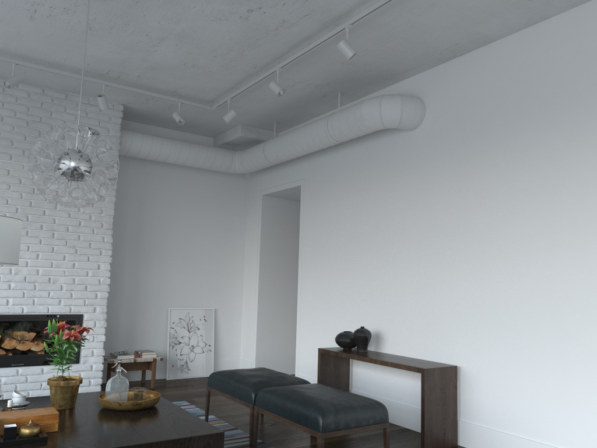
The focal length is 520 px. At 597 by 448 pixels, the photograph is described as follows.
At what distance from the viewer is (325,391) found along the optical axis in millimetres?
3679

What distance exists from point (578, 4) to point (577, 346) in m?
2.35

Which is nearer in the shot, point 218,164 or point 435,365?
point 435,365

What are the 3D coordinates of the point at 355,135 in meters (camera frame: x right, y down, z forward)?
(0.56, -0.87, 5.07)

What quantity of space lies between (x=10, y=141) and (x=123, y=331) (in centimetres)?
252

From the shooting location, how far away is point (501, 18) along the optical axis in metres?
3.84

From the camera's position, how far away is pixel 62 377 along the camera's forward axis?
10.7 feet

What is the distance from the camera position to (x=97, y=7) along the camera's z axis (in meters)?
3.85

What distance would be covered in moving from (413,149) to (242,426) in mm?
2910

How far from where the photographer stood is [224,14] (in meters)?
3.90

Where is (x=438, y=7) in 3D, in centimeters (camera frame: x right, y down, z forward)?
(100, -155, 371)

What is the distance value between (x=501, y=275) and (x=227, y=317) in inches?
163

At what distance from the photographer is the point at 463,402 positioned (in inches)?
162

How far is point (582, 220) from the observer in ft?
11.4

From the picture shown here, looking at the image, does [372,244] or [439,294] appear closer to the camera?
[439,294]

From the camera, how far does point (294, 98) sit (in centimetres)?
560

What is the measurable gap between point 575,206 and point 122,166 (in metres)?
5.07

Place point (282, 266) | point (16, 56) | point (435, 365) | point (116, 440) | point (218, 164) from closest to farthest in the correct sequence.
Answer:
point (116, 440), point (435, 365), point (16, 56), point (218, 164), point (282, 266)

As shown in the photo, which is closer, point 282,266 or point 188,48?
point 188,48

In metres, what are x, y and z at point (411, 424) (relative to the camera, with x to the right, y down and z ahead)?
(0.98, 1.75, 4.51)

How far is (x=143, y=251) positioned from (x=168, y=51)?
2.83 m

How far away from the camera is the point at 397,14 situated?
383cm

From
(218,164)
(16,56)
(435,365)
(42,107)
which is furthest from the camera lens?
(218,164)
